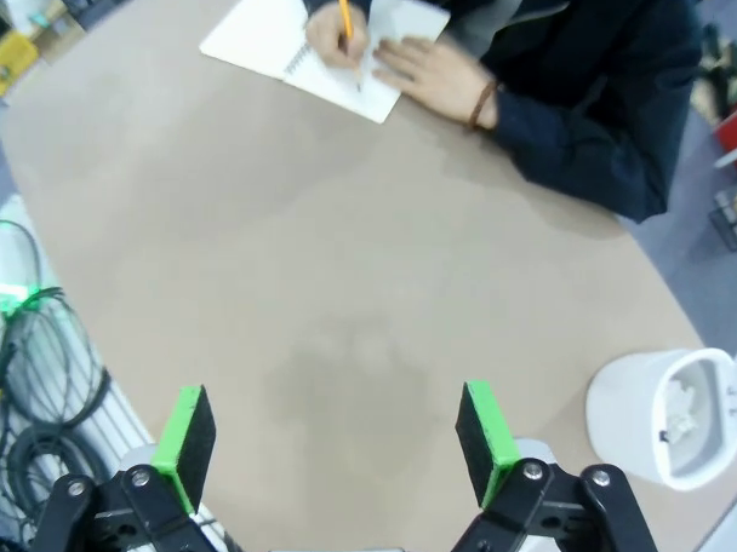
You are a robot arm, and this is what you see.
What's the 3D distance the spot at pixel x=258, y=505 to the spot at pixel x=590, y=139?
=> 54.1 centimeters
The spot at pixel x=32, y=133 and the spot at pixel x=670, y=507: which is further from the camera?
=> The spot at pixel x=32, y=133
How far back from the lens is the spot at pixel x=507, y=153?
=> 49.9 centimeters
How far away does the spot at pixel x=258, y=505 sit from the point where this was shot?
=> 42.3 centimeters
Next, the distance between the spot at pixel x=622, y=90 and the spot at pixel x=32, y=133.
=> 80.4 centimeters
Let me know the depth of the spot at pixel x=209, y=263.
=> 46.9 centimeters
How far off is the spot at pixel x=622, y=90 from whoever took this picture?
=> 42.2 centimeters
